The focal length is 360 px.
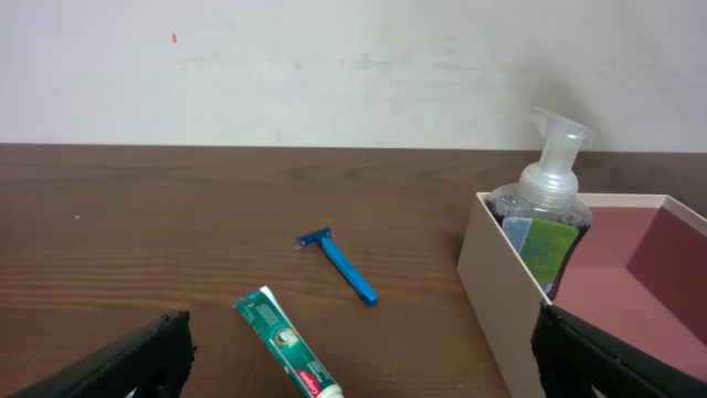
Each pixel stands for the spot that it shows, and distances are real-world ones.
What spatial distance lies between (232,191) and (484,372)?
36.4 cm

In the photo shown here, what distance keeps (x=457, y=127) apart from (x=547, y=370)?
0.578m

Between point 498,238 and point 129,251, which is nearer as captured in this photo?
point 498,238

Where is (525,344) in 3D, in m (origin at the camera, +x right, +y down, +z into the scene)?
(0.042, 0.035, 0.087)

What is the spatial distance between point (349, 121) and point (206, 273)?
1.139ft

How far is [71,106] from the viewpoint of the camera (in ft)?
1.806

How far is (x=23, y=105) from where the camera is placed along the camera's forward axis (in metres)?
0.545

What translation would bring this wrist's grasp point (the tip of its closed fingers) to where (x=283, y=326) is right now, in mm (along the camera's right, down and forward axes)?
(-55, 65, 183)

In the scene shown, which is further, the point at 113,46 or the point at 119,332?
the point at 113,46

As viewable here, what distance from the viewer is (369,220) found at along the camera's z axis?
43.8 cm

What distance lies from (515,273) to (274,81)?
1.477ft

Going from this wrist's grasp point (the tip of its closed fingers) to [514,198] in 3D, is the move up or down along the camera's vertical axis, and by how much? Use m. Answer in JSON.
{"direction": "up", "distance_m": 0.035}

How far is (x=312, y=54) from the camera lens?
0.536m

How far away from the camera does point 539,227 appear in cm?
28.5

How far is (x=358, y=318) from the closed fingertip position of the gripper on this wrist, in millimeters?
226

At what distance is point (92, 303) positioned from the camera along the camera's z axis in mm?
310

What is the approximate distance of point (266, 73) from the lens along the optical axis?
546 mm

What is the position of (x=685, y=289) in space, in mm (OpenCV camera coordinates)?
(295, 80, 318)

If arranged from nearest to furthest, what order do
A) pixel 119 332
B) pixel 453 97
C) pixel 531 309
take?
pixel 531 309 < pixel 119 332 < pixel 453 97

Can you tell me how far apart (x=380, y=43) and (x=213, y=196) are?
0.325m

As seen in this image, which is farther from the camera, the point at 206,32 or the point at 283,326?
the point at 206,32

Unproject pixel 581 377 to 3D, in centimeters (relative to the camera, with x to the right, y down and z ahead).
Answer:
(4.3, 3.4, 6.7)

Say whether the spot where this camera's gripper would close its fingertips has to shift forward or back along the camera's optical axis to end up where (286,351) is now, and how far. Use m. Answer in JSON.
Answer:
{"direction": "forward", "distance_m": 0.165}

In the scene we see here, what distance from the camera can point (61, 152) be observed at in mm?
553

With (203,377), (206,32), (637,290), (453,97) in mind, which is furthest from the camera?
(453,97)

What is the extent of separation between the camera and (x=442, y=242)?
40.9 centimetres

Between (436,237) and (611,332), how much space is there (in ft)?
0.598
